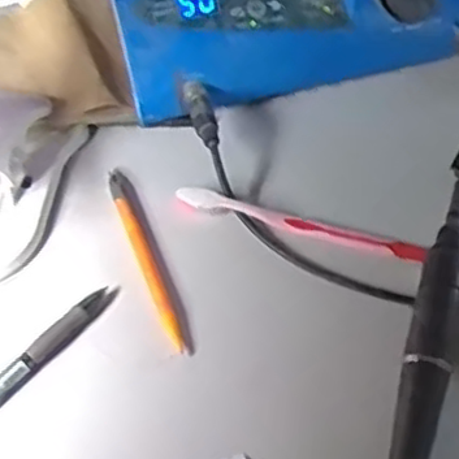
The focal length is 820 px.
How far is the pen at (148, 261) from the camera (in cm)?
47.9
